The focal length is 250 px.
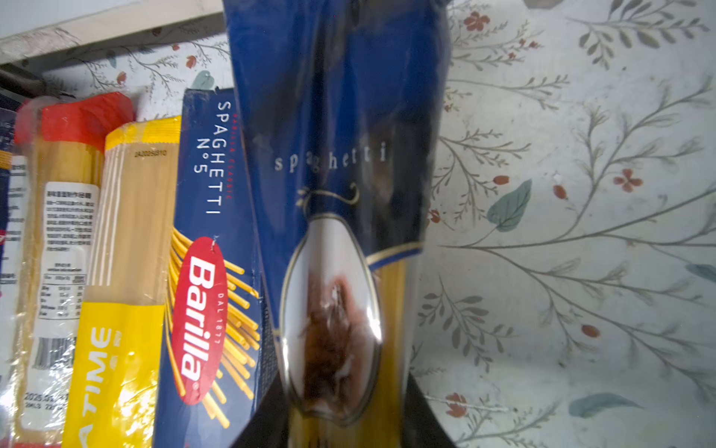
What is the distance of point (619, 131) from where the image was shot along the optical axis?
141 millimetres

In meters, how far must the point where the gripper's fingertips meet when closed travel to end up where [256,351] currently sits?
0.067

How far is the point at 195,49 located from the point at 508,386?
1.064 ft

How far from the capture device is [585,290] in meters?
0.135

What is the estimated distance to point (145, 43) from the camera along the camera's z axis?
0.763ft

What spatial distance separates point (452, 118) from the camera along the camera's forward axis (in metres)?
0.163

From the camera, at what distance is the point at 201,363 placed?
136 mm

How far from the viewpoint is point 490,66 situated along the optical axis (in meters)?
0.161

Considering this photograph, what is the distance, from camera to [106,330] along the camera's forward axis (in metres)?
0.168

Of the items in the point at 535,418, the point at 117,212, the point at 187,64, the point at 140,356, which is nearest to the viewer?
the point at 535,418

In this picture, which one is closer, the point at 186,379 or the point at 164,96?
the point at 186,379

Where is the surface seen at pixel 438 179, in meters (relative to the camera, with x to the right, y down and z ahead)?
(0.060, -0.023, 0.160)

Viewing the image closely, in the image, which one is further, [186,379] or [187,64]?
[187,64]

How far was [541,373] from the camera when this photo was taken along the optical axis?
135 millimetres

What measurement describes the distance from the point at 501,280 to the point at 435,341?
5.1cm

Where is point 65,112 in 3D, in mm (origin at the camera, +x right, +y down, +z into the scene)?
(-208, -74, 186)

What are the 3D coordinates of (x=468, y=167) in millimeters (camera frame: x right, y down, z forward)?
(78, -30, 157)

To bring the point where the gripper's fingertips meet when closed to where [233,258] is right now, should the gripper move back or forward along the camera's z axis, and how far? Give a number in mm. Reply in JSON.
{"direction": "forward", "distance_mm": 49}

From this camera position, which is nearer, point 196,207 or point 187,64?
point 196,207

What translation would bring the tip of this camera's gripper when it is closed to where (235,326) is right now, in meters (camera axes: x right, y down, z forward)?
(-0.059, 0.005, 0.044)

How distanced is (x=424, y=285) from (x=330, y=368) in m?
0.106

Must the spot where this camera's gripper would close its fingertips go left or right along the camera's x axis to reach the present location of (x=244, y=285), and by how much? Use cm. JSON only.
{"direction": "left", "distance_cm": 5.6}

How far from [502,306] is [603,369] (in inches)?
2.07

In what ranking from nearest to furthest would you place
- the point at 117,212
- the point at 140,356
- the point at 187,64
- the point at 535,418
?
the point at 535,418 → the point at 140,356 → the point at 117,212 → the point at 187,64

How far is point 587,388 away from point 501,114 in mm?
148

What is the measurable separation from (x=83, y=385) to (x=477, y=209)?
0.912ft

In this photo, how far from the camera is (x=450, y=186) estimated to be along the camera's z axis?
0.518 feet
